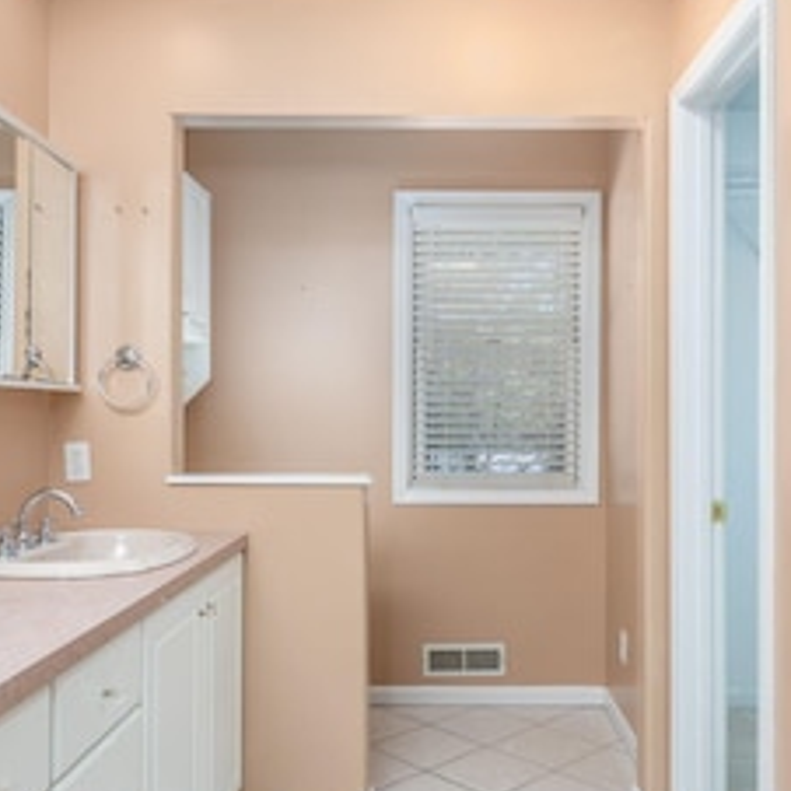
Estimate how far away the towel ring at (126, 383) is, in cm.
234.4
